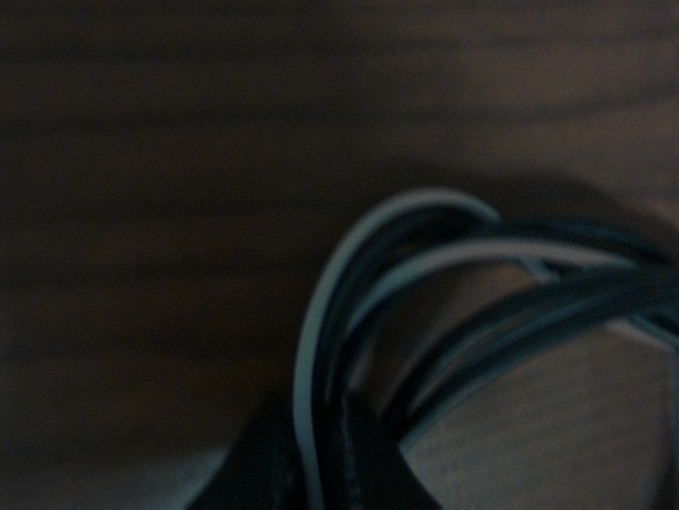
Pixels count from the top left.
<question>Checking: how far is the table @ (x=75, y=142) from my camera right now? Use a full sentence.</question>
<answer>Along the camera's viewing axis, the table @ (x=75, y=142) is 0.080 m out.</answer>
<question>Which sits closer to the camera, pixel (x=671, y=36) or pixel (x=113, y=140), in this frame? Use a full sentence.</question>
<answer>When pixel (x=671, y=36) and pixel (x=113, y=140) are compared by distance to the camera, the closer is pixel (x=113, y=140).</answer>
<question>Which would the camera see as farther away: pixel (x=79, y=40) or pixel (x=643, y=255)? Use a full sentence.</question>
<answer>Of pixel (x=79, y=40) and pixel (x=643, y=255), the one sitting further away is pixel (x=643, y=255).</answer>
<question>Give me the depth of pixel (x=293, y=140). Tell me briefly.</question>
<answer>The z-distance from the camera to pixel (x=293, y=140) is 0.091 m.</answer>
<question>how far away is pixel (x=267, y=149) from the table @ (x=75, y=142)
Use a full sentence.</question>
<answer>Measured in 3D, the distance from the table @ (x=75, y=142) to pixel (x=267, y=149) is 0.035 m.</answer>
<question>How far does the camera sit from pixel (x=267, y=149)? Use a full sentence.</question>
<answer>From the viewpoint of this photo, pixel (x=267, y=149) is 0.090 m away.</answer>
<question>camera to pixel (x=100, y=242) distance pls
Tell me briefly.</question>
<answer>The z-distance from the camera to pixel (x=100, y=242) is 0.083 m.</answer>
